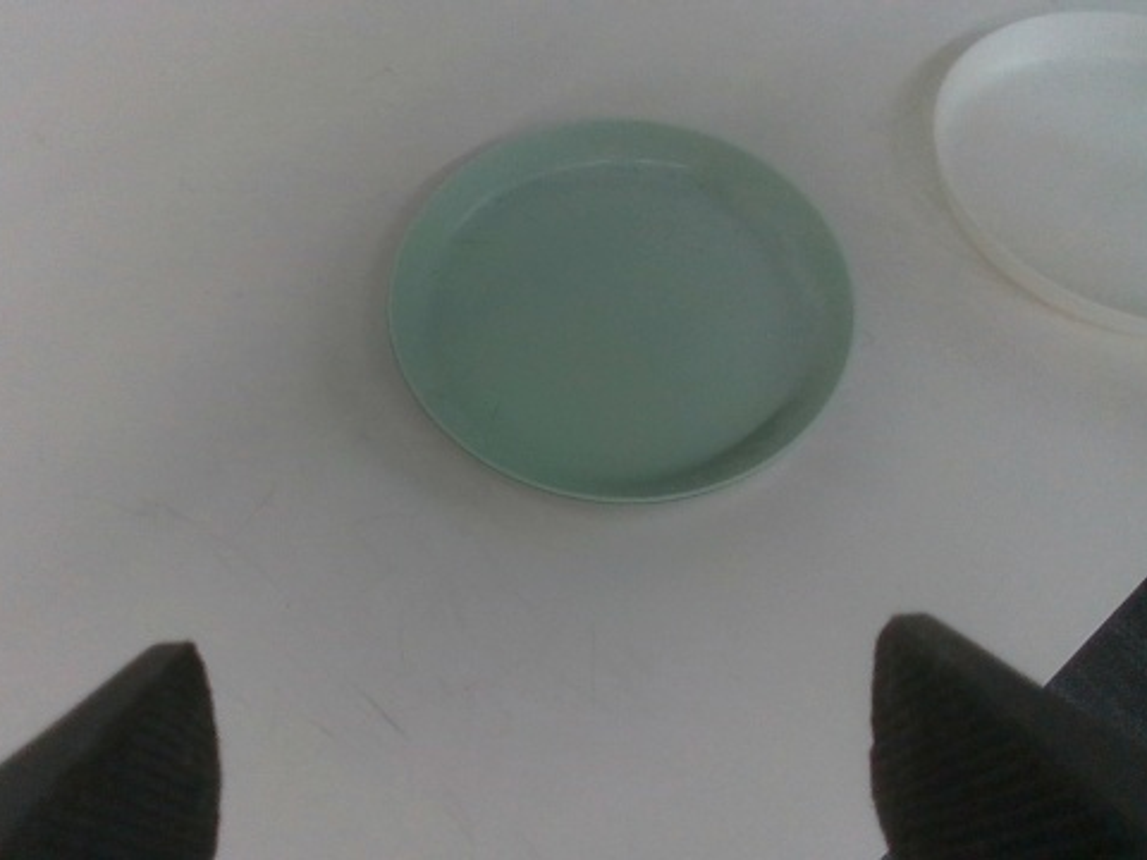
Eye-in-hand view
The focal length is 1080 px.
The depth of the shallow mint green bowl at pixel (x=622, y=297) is 46.3 centimeters.
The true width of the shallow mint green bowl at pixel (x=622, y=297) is 19.2 centimeters.
